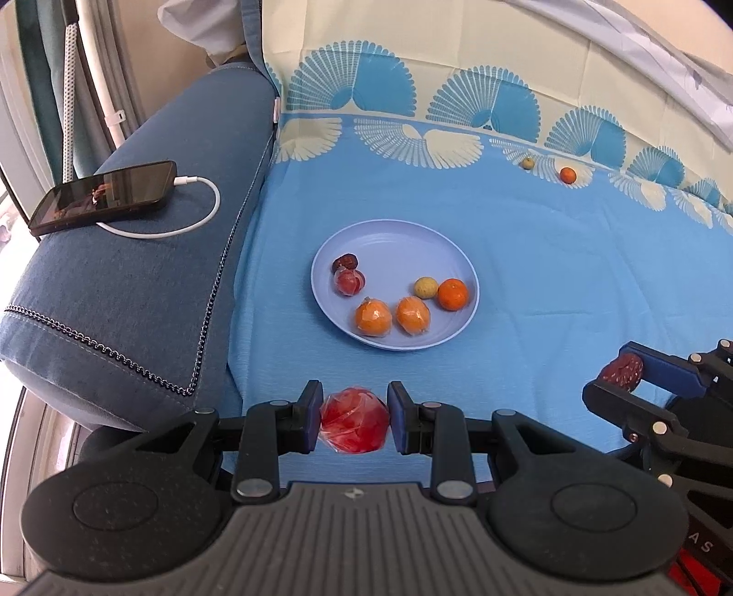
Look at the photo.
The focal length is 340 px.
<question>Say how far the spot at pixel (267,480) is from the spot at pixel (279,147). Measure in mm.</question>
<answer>I get 662 millimeters.</answer>
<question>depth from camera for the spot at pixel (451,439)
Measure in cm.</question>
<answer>I'd say 8.2 centimeters.</answer>
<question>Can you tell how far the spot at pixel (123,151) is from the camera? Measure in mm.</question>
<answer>Roughly 316 millimeters from the viewpoint.</answer>
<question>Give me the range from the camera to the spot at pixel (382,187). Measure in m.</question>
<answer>Roughly 0.545 meters from the viewpoint.</answer>
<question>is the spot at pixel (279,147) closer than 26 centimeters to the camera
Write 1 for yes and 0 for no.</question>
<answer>0</answer>
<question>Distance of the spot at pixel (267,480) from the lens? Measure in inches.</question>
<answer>Somewhere near 2.5 inches.</answer>
